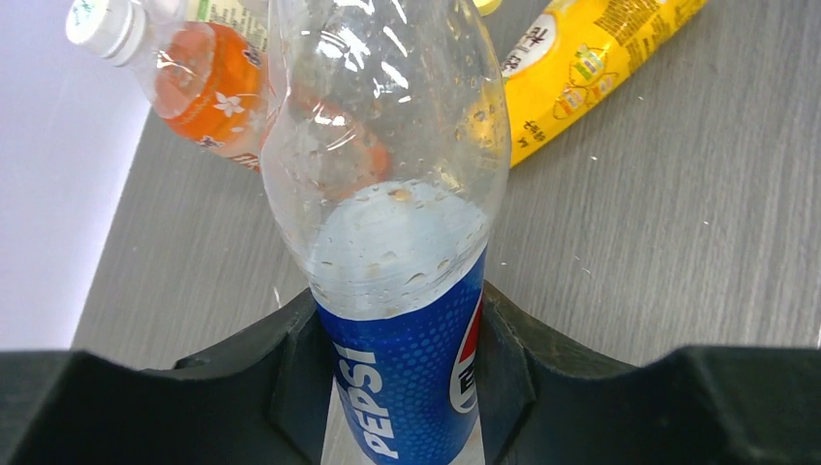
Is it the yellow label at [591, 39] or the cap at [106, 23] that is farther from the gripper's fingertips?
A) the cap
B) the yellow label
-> B)
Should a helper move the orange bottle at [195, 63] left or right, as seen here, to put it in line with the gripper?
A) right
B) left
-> A)
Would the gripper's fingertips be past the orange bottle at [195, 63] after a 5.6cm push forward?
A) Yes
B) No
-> B)
